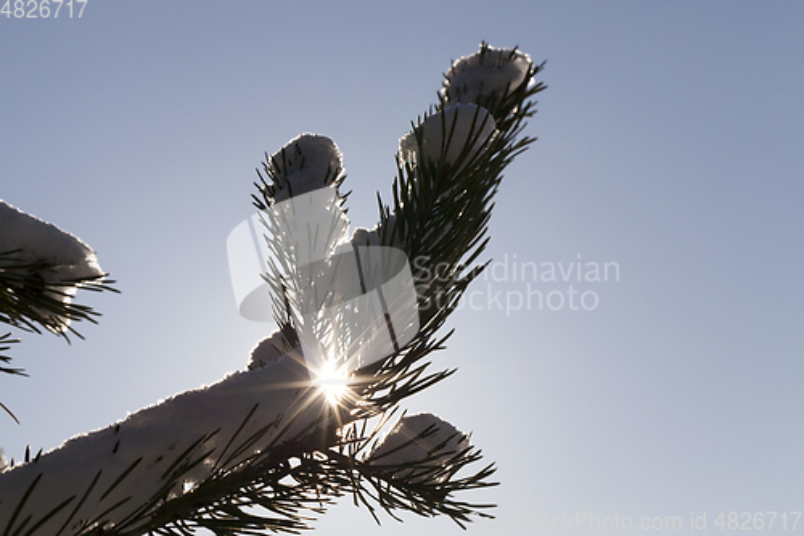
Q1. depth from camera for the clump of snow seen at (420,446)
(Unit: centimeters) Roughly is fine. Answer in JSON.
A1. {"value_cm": 34}

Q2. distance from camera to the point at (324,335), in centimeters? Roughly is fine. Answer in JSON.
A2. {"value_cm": 31}

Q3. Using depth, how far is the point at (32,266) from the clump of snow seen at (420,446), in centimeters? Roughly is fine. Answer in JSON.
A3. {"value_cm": 23}

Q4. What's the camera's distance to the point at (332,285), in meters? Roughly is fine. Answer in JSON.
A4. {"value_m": 0.30}

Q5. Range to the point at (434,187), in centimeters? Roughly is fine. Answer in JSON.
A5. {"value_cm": 30}

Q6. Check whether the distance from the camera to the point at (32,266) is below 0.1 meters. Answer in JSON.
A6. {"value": false}

